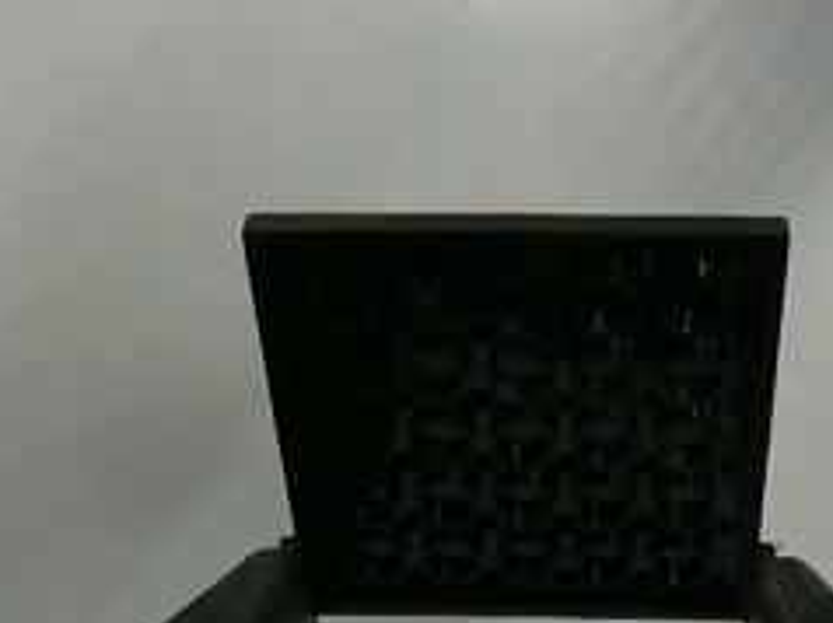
- Let's figure out how wide the black square lego @ (523, 400) is. Report lengths in cm. Format: JSON
- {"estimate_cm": 4.8}
- What distance is the black square lego @ (523, 400) from the camera at, in cm? Format: JSON
- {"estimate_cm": 13.0}
